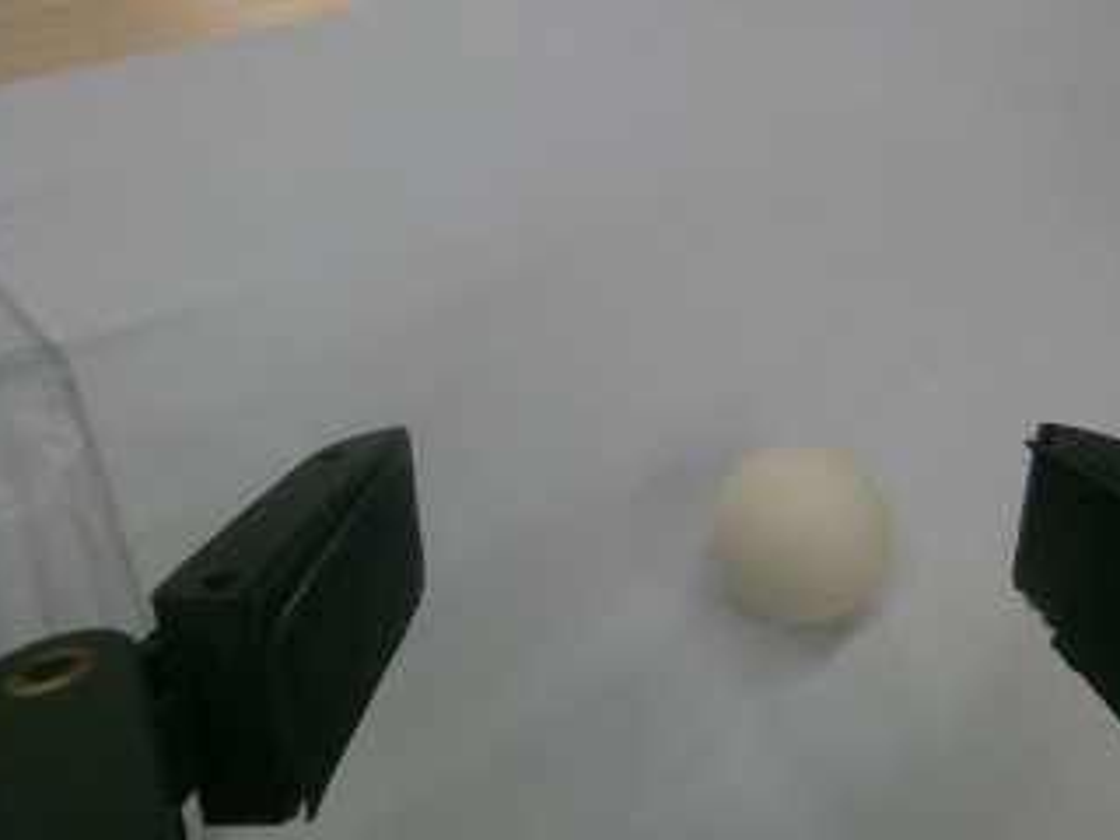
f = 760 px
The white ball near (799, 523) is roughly 4 cm across.
